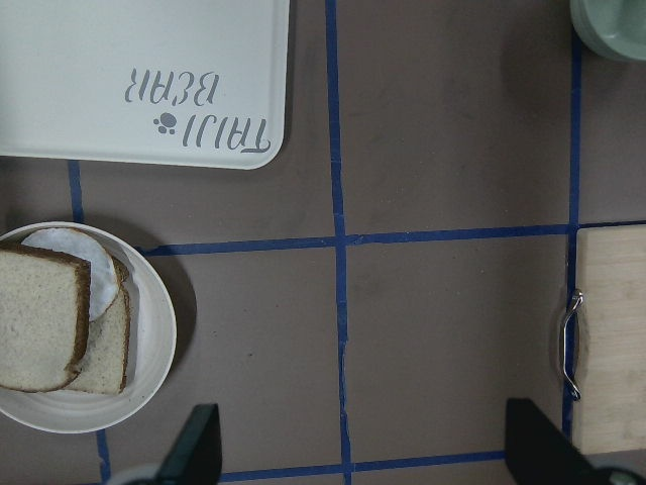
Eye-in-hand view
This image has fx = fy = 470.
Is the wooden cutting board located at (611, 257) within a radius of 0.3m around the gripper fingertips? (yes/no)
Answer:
no
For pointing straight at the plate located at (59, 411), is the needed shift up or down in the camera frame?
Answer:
down
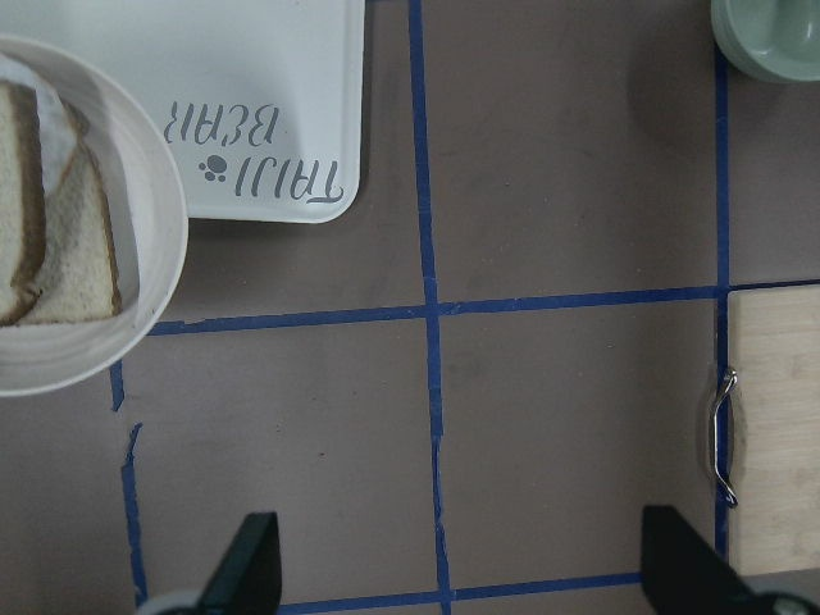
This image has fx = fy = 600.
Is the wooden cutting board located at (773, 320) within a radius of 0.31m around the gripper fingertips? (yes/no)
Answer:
no
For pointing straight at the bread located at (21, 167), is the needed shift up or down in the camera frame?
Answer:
up
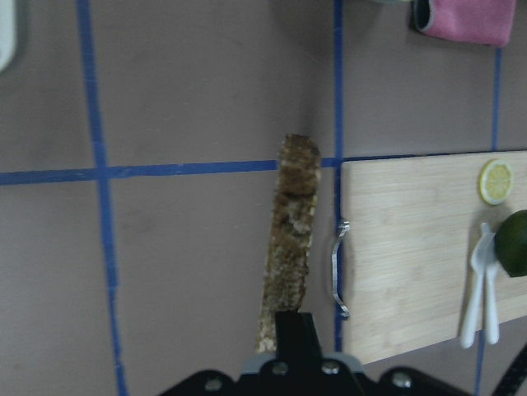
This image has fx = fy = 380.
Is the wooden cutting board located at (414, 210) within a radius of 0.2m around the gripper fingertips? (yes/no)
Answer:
no
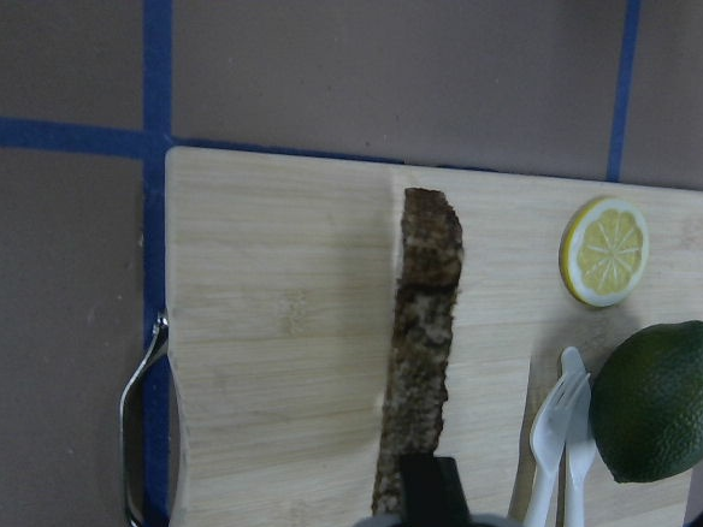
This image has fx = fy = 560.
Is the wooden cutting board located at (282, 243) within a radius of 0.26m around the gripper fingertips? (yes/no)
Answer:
yes
